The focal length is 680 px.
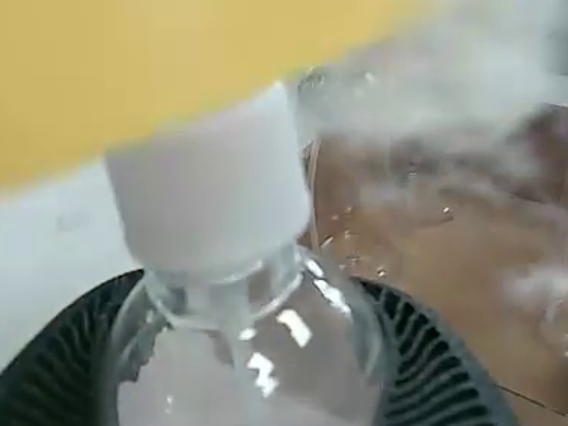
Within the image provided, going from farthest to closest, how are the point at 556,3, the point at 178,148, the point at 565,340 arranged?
the point at 556,3, the point at 565,340, the point at 178,148

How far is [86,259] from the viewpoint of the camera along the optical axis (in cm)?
32.5

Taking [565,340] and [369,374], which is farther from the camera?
[565,340]

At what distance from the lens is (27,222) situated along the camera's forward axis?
1.168 feet

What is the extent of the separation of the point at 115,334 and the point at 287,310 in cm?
2.8

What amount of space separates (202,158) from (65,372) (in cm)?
4.0

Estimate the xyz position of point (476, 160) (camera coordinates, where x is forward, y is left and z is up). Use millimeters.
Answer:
(349, -98, 27)

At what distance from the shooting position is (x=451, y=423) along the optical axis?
9.1 centimetres

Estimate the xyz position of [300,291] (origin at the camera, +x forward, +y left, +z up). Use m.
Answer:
(0.103, -0.003, -0.012)

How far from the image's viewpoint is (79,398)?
0.318 feet

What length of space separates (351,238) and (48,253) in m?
0.15

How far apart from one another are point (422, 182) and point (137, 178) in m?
0.27

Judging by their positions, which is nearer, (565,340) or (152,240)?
(152,240)

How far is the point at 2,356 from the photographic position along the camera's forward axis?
0.909 feet

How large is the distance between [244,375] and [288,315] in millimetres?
11

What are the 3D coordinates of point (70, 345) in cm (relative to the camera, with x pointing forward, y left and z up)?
(10.5, 3.3, -2.1)

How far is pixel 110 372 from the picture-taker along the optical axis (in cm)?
10.3

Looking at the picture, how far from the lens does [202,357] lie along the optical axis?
0.330 feet

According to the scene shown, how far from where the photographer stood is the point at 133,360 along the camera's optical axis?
102 mm

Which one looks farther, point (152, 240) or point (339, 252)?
point (339, 252)

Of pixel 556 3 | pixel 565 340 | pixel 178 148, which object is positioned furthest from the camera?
pixel 556 3

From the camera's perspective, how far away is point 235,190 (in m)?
0.09

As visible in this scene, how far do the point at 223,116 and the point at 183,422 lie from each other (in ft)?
0.15
